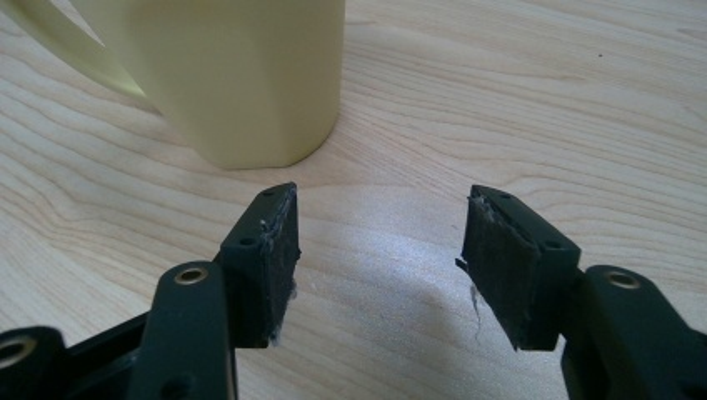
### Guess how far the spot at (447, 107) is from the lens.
Maybe 16.9cm.

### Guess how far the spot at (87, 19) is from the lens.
Maybe 9.3cm.

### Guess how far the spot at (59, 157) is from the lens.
Maybe 16.3cm.

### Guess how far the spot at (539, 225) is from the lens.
Maybe 7.8cm.

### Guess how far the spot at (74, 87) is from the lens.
Maybe 18.7cm.

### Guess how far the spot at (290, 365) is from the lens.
Maybe 11.5cm.

